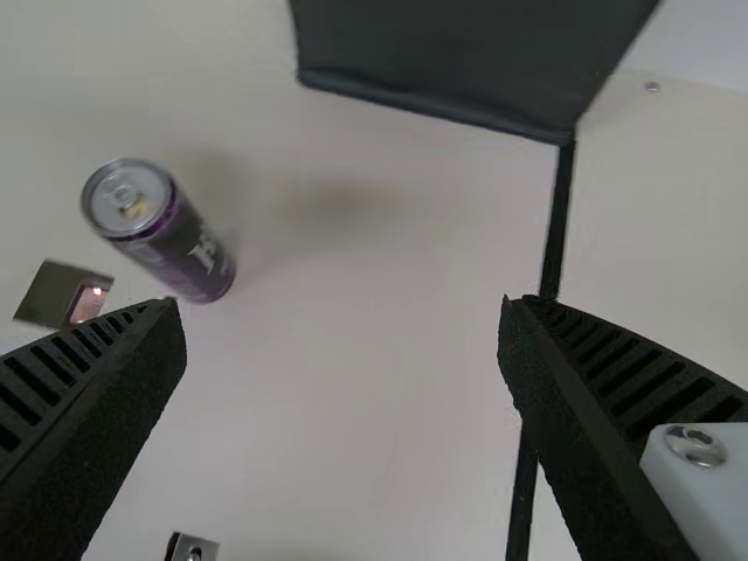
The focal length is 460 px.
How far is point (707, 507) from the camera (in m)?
0.055
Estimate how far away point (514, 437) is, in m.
0.388
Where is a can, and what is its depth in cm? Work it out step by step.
Position in the image: (164, 234)
Edge pixels: (137, 262), (187, 198)
Apparent span = sqrt((187 - 137)^2 + (262 - 198)^2) = 81 px
True span: about 5.5 cm
Depth = focal length * true span / apparent span = 460 * 5.5 / 81 = 31.2 cm
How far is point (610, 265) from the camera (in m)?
0.440
